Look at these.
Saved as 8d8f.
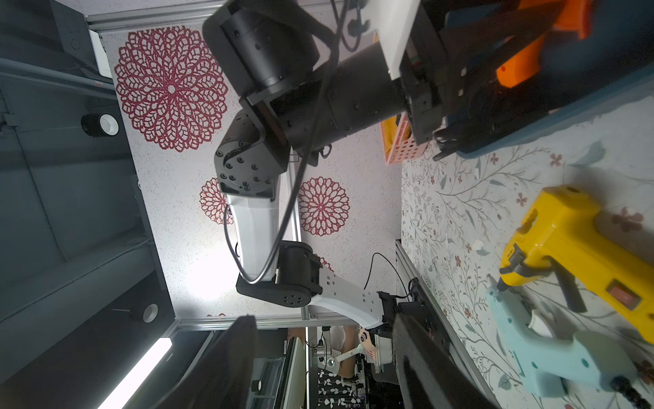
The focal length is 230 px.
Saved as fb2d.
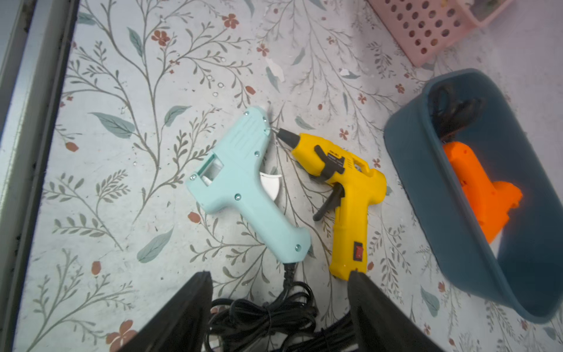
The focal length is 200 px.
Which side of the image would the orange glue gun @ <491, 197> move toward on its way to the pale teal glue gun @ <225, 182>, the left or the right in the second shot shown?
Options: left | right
left
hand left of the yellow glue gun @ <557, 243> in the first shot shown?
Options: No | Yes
Yes
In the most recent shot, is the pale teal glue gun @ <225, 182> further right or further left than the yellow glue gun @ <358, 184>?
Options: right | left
left
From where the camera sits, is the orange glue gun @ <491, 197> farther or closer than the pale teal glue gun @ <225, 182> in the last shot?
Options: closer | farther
farther
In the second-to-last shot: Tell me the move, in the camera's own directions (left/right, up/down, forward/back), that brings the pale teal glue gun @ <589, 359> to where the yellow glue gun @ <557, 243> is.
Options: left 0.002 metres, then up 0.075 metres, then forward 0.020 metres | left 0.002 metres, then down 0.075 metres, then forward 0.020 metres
left 0.002 metres, then up 0.075 metres, then forward 0.020 metres
